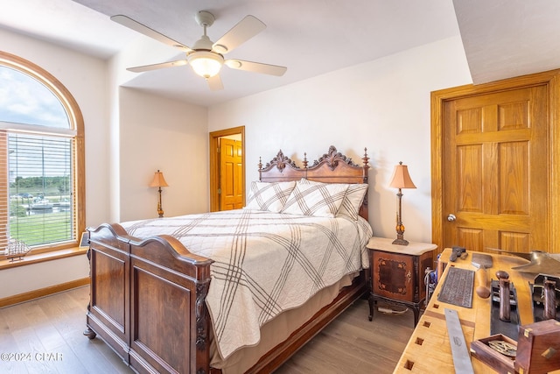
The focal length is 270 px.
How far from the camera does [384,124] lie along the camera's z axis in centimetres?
297

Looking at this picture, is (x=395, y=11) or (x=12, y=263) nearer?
(x=395, y=11)

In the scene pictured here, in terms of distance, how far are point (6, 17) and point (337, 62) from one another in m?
3.58

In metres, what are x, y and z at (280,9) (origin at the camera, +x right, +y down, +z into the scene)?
(0.00, -1.43, 2.14)

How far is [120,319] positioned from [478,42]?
305cm

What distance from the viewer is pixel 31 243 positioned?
10.9 ft

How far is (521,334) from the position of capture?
640mm

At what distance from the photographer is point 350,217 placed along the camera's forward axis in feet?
9.27

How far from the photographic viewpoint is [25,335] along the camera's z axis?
2.34 m

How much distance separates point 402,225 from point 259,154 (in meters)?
2.32

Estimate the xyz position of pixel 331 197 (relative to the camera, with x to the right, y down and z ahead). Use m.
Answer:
(0.55, 0.11, 2.85)

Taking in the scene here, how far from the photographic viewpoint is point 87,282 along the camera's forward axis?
3.53m

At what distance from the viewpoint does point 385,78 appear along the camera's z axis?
297cm

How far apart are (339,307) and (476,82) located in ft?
7.89

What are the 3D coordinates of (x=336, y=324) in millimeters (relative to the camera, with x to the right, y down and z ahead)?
(524, 1276, 2475)

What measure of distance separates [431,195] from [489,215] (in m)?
0.50

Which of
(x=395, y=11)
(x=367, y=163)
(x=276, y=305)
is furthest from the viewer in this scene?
(x=367, y=163)

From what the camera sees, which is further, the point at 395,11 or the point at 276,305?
the point at 395,11

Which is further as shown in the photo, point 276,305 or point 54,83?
point 54,83

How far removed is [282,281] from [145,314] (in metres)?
0.90

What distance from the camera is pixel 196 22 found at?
2256 mm

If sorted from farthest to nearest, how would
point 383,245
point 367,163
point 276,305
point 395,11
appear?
1. point 367,163
2. point 383,245
3. point 395,11
4. point 276,305

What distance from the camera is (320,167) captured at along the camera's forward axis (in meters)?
3.39
